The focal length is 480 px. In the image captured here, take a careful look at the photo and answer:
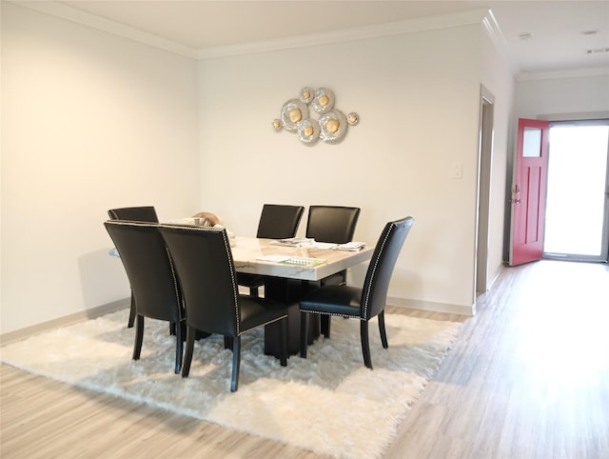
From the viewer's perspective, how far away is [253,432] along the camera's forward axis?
2234mm

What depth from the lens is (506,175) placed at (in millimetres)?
6469

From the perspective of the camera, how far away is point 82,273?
159 inches

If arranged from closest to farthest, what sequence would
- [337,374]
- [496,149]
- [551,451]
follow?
1. [551,451]
2. [337,374]
3. [496,149]

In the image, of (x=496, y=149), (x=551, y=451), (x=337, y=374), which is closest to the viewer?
(x=551, y=451)

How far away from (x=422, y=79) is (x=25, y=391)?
3.72 m

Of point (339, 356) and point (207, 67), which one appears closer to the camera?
point (339, 356)

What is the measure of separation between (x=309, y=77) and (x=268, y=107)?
550 millimetres

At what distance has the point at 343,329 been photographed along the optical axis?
369 centimetres

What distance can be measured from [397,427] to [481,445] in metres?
0.38

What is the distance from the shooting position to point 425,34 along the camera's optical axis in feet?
13.4

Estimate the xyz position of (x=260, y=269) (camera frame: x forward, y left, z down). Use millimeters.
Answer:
(2752, 256, 234)

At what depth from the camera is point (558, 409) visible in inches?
97.0

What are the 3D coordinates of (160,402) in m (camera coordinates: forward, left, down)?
(2.53, 0.77, 0.92)

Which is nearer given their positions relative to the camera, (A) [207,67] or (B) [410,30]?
(B) [410,30]

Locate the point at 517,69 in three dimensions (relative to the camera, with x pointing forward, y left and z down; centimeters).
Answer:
(607, -271, -204)

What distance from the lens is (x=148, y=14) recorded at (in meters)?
3.98

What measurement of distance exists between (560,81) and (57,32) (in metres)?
5.97

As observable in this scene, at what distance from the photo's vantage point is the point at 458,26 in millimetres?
3936

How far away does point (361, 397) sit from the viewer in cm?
256

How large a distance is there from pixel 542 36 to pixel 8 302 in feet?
17.0

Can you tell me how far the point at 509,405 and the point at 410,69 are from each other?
2871mm

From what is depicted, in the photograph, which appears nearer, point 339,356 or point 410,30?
point 339,356
